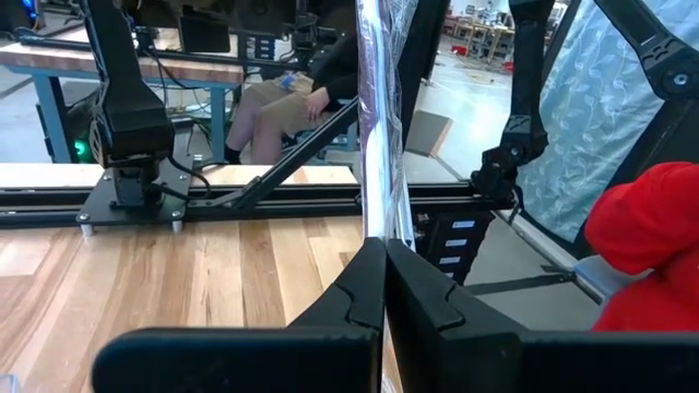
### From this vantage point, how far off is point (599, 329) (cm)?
Looks like 65.6 cm.

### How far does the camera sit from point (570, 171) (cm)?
Estimated at 199.6 cm.

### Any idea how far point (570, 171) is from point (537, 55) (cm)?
Best guess: 172.6 cm.

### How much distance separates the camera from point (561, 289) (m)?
Looks like 1.803 m.

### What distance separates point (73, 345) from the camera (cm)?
32.3 cm or so.

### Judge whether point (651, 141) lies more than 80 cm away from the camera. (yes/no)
yes

